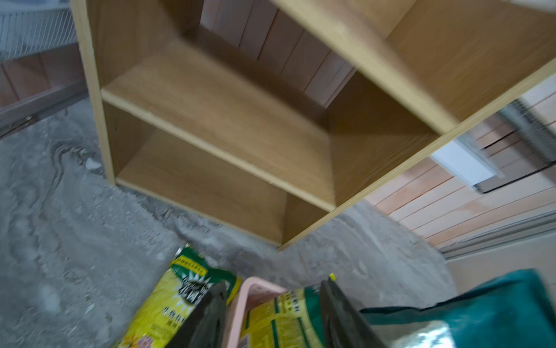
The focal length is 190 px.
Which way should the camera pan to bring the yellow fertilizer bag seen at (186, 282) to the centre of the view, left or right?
left

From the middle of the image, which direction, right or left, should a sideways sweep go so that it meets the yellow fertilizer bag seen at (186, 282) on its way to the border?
left

